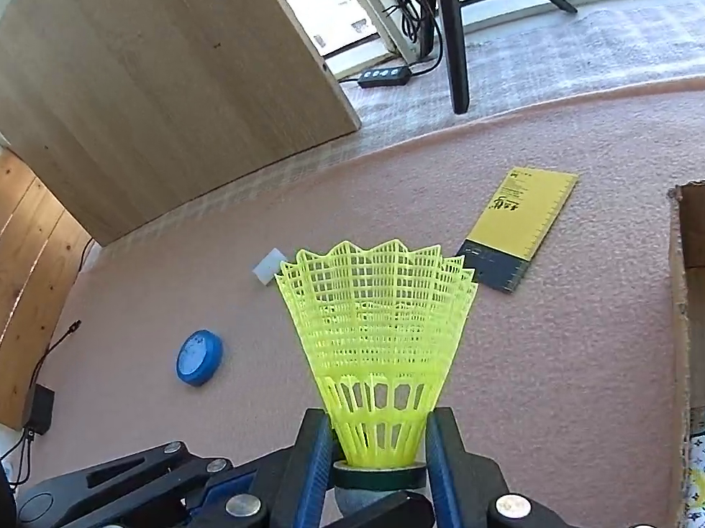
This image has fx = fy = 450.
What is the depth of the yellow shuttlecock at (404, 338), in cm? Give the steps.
True size ≈ 4.9 cm
Opposite edges: (312, 374), (466, 314)
Size in the image = √((466 - 312)² + (374 - 314)²) = 165 px
Depth = focal length × true size / size in the image = 450 × 4.9 / 165 = 13.4 cm
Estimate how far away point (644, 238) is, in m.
0.22
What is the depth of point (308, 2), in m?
0.45
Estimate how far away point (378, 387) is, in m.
0.12
